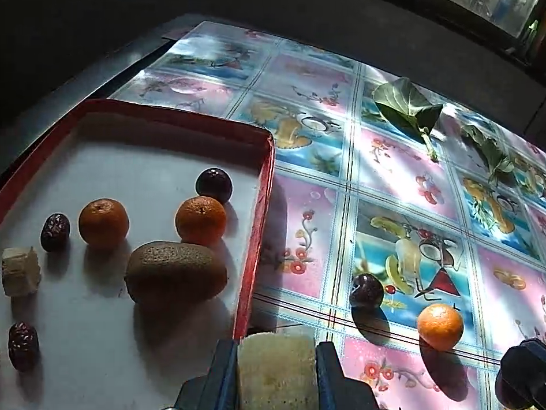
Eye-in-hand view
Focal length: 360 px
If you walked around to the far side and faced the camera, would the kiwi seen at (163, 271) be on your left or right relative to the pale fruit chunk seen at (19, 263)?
left
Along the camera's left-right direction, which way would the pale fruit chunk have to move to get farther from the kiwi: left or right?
left
